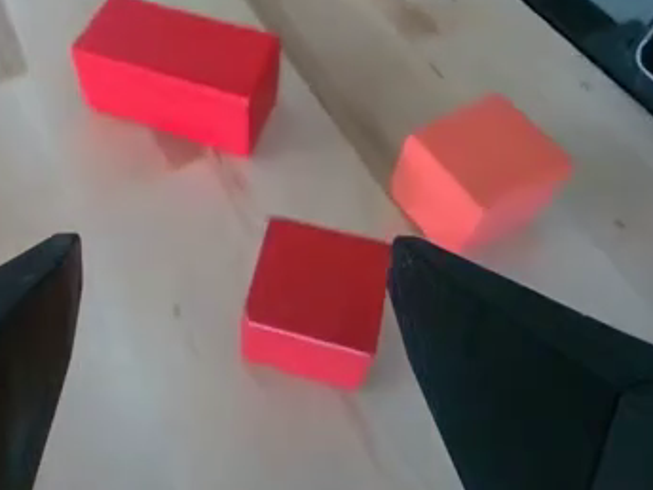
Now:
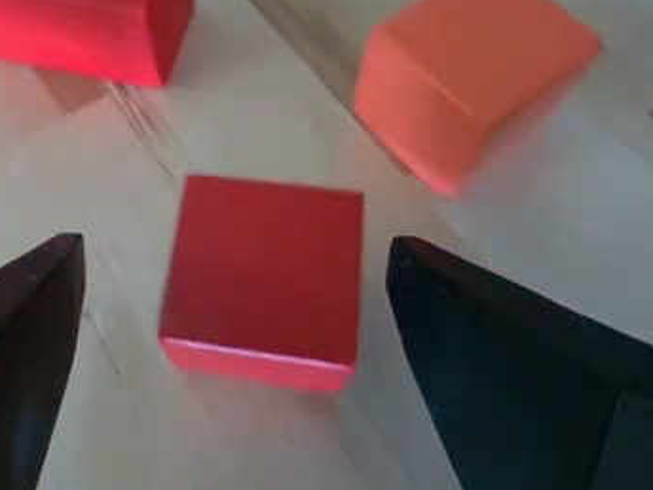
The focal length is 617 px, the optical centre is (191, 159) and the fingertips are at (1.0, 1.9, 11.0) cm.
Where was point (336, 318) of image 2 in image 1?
[365, 321]
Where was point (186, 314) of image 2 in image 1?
[264, 306]
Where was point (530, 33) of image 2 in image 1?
[520, 150]
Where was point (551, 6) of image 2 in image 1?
[539, 134]
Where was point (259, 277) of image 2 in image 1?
[315, 289]
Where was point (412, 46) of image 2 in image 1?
[436, 149]
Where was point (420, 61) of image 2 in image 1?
[441, 161]
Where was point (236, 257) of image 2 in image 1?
[301, 274]
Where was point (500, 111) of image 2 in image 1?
[494, 202]
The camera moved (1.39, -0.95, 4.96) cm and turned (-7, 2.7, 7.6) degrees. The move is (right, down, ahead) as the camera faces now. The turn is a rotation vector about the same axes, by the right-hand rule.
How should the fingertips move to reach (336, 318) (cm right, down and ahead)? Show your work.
Match in image 1: (365, 321)
Lens distortion: small
Without the rotation = (365, 321) rotated by (7, -2.7, -7.6) degrees = (345, 220)
Disparity in y = 220 - 318 = -98 px
Pixels from centre = 220 - 159 = 61 px
Depth = (focal length * move down - pixels from centre * move ahead) / disparity = (617 * (-0.95) - 61 * 4.96) / (-98) = (-586.15 - 302.56) / (-98) = -888.71 / (-98) = 9.1 cm
Right of the camera = (x - centre x) * depth / focal length = (336 - 191) * 9.1 / 617 = 2.1 cm
Down from the camera = (y - centre y) * depth / focal length = (318 - 159) * 9.1 / 617 = 2.3 cm
Offset = (right, down, depth) - fingertips = (2.1, 2.3, 9.1) - (1.0, 1.9, 11.0) = (1.1, 0.4, -1.9) cm
Would closing now pinch that exact spot? yes
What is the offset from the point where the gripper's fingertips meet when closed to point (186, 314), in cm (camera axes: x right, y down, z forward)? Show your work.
Match in image 1: (264, 306)
Lens distortion: small
Without the rotation = (264, 306) rotated by (7, -2.7, -7.6) degrees = (247, 219)
Disparity in y = 219 - 314 = -95 px
Pixels from centre = 219 - 159 = 60 px
Depth = (focal length * move down - pixels from centre * move ahead) / disparity = (617 * (-0.95) - 60 * 4.96) / (-95) = (-586.15 - 297.6) / (-95) = -883.75 / (-95) = 9.3 cm
Right of the camera = (x - centre x) * depth / focal length = (186 - 191) * 9.3 / 617 = -0.1 cm
Down from the camera = (y - centre y) * depth / focal length = (314 - 159) * 9.3 / 617 = 2.3 cm
Offset = (right, down, depth) - fingertips = (-0.1, 2.3, 9.3) - (1.0, 1.9, 11.0) = (-1.1, 0.4, -1.7) cm
Would closing now pinch that exact spot? yes
